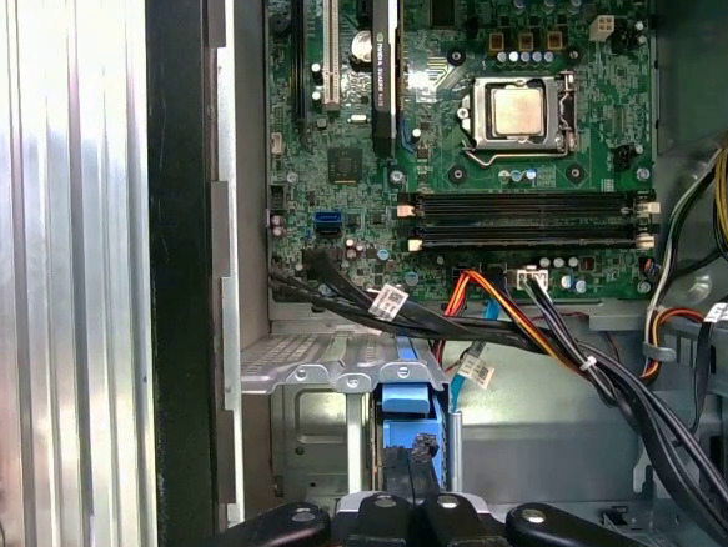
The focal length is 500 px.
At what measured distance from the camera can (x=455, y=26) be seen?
1.014 feet

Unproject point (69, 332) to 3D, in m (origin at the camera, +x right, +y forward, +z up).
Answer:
(-0.199, 0.337, -0.040)

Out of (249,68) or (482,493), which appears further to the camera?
(482,493)

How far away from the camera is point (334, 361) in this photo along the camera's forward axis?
19.9cm

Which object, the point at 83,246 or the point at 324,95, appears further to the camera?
the point at 83,246

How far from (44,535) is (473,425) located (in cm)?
30.3

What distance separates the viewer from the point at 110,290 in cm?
33.5

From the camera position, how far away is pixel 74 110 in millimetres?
334

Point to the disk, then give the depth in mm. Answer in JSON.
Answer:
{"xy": [408, 399], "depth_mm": 170}

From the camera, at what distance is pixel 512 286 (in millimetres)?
299

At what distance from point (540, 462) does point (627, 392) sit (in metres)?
0.105

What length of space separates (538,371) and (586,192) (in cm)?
12.1

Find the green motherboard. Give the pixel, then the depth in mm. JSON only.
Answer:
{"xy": [354, 155], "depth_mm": 311}

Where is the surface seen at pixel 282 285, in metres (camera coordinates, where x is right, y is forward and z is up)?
(-0.045, 0.277, -0.007)

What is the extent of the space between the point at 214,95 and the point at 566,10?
0.253m

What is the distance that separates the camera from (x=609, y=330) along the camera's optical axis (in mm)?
319

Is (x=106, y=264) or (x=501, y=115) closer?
(x=501, y=115)

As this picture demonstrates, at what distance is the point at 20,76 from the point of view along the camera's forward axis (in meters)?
0.335

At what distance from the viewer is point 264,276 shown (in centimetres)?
30.1
